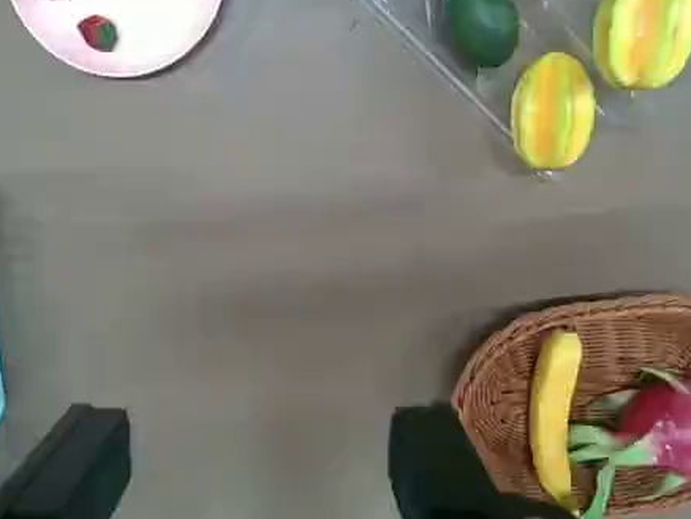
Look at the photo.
Find which of the round wicker basket seen at (623, 390) and the spot at pixel (59, 0) lies farther from the camera. Answer: That would be the round wicker basket seen at (623, 390).
What depth does the camera see the spot at pixel (268, 255) at? Answer: 630 mm, roughly.
Distance of the spot at pixel (418, 268) from the lens? Answer: It's 653 mm away.
If I drew a straight line from the spot at pixel (59, 0) to the round wicker basket seen at (623, 390), how long would it be? Answer: ~710 mm
Distance of the spot at pixel (500, 437) from the lens? Answer: About 707 mm.
Depth to the spot at pixel (652, 326), please. Answer: I'd say 691 mm.
Give the depth of the spot at pixel (268, 399) relative to the camera. Answer: 674 mm, roughly.
